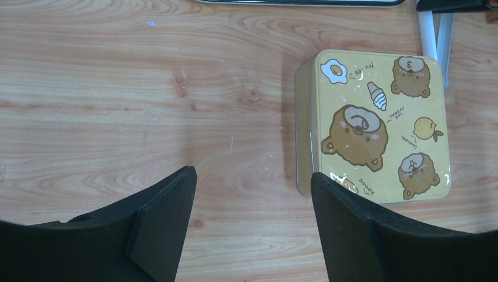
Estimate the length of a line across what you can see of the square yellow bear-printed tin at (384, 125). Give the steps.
Real size ≈ 19.3 cm
Edges: (296, 128), (446, 124)
Size in pixels = sqrt((446 - 296)^2 + (128 - 124)^2) = 150 px
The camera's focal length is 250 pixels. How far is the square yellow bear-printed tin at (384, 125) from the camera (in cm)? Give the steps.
Distance = focal length * real size / size in pixels = 250 * 19.3 / 150 = 32.2 cm
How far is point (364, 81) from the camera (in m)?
0.30
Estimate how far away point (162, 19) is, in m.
0.31
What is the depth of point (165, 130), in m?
0.30
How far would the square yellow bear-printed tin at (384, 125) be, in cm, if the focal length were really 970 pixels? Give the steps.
Distance = focal length * real size / size in pixels = 970 * 19.3 / 150 = 124.8 cm
